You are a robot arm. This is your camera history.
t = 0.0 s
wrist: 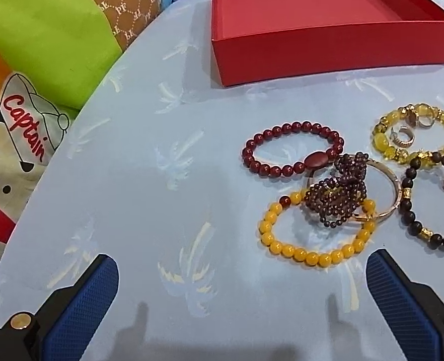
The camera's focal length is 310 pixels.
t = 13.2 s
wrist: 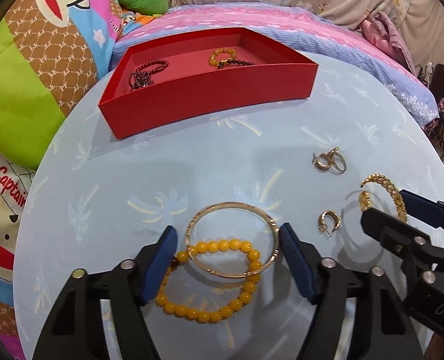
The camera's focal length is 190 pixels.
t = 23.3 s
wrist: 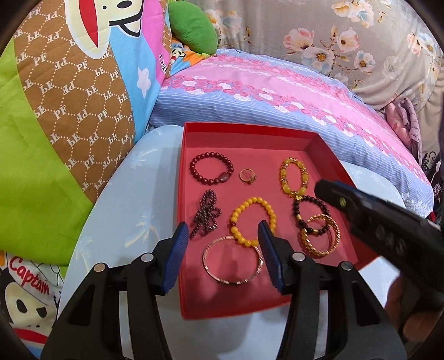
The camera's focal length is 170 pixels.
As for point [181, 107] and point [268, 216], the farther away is point [181, 107].
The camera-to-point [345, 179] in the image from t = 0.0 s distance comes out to 17.1cm.
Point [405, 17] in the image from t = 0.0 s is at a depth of 29.6cm.
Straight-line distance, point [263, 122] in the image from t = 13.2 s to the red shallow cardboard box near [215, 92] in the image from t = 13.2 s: 5.7cm.
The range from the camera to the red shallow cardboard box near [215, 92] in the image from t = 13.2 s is 16.6cm.
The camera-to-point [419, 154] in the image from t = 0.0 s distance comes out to 17.8cm.
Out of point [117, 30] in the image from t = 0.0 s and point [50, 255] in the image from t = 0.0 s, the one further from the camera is point [117, 30] in the image from t = 0.0 s.
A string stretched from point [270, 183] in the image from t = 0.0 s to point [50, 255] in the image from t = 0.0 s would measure 16.9cm.
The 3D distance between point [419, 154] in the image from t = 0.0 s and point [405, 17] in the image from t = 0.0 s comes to 23.8cm.
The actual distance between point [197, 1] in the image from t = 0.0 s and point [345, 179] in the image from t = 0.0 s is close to 39.3cm.
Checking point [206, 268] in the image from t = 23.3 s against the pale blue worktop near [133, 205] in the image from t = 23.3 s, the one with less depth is point [206, 268] in the image from t = 23.3 s.
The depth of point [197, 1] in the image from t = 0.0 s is 42.4cm.
